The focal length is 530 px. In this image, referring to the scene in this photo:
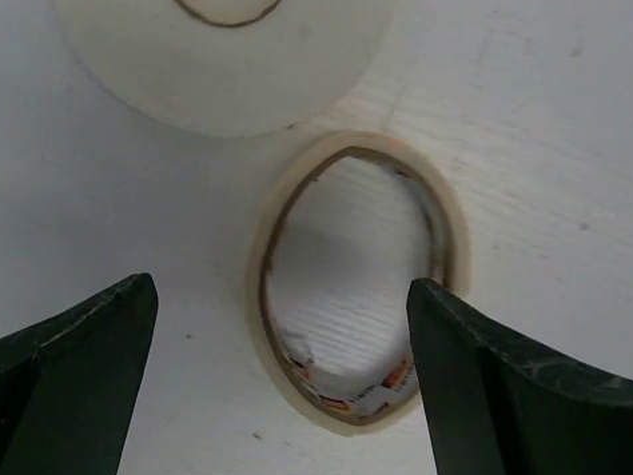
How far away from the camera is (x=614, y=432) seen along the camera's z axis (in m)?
0.05

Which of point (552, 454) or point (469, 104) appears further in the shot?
point (469, 104)

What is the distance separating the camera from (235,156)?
0.584 ft

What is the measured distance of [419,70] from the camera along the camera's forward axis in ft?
0.59

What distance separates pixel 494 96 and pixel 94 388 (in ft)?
0.51

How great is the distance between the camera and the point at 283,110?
0.561ft

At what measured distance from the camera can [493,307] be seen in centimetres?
19.9

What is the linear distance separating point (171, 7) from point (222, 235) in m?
0.08

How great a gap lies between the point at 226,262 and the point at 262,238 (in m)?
0.02

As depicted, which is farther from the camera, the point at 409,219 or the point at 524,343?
the point at 409,219

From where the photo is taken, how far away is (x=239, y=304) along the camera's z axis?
0.617 ft

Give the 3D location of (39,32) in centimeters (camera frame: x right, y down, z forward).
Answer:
(-8.9, -6.6, 16.4)

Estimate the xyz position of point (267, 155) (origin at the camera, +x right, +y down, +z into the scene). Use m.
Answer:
(-0.017, -0.028, 0.179)

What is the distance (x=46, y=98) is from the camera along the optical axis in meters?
0.17

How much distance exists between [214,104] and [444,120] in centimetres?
7.9

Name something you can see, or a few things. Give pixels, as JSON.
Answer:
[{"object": "flat white tape ring", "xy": [225, 4]}]

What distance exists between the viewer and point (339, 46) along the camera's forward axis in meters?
0.17

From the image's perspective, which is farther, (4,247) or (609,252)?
(609,252)
